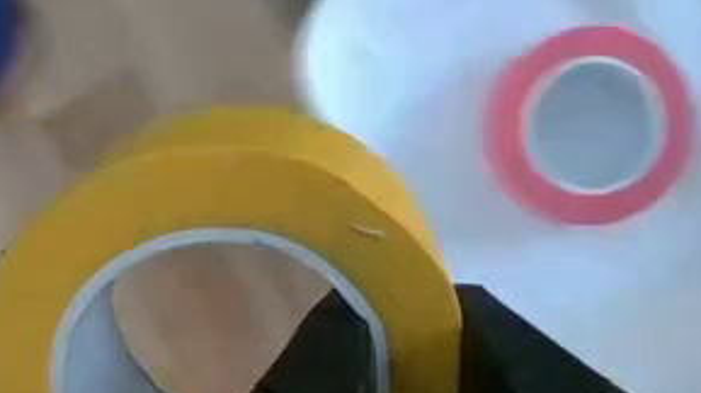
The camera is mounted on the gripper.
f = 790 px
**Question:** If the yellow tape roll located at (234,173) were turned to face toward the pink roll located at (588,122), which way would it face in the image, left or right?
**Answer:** Right.

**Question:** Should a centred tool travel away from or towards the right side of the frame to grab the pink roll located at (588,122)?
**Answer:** Towards.

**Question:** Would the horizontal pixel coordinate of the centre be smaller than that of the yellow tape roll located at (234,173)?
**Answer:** No.

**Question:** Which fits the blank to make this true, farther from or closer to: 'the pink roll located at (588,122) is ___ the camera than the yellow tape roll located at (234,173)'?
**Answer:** Farther from.

